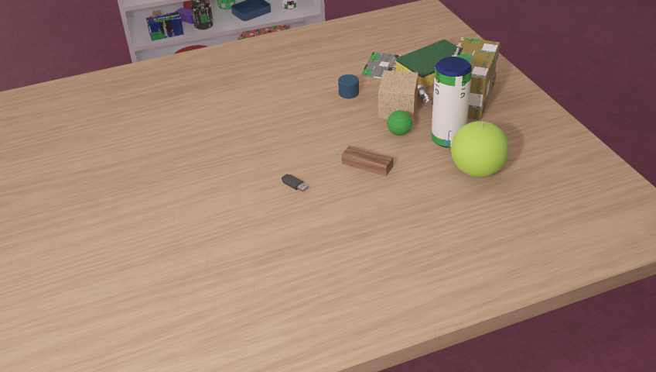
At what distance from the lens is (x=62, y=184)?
3.677 feet

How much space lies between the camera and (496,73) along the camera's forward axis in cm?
127.5

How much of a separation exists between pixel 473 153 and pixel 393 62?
1.204 feet

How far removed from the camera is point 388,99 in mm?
1191

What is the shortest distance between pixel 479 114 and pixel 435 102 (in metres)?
0.118

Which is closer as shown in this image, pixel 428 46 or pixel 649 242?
pixel 649 242

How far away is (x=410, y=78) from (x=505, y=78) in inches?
7.69

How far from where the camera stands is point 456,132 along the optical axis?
3.698ft

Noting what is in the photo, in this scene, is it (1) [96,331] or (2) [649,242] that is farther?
(2) [649,242]

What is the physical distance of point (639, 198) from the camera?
3.417 feet

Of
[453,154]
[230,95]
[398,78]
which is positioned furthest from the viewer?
[230,95]

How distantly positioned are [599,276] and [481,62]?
0.415 meters

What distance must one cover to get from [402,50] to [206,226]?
1.840ft

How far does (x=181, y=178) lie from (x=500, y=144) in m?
0.472

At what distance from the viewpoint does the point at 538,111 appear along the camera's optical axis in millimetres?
1216

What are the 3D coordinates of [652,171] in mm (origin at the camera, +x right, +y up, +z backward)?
(1090, 48, -2498)

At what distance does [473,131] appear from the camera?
3.457ft

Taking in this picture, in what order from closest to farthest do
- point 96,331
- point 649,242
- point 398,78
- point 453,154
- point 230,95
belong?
point 96,331
point 649,242
point 453,154
point 398,78
point 230,95

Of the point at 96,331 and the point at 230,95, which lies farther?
the point at 230,95

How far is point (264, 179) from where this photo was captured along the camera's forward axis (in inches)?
43.65

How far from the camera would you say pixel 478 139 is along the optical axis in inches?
41.12

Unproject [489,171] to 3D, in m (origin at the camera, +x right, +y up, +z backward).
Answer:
(0.230, 0.020, -1.059)

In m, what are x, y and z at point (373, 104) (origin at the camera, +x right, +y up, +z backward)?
(0.076, 0.137, -1.252)
